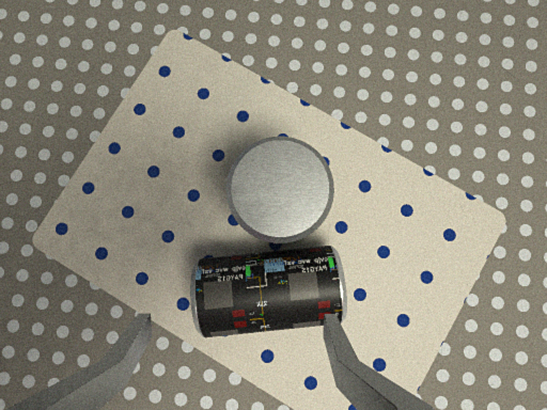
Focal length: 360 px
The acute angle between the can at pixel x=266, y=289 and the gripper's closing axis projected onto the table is 6°.
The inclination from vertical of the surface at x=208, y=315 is 71°.
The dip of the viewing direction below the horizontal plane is 84°.
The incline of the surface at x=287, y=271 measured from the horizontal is 30°.
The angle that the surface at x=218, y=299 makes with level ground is 2°.
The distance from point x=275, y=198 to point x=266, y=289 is 80 mm.
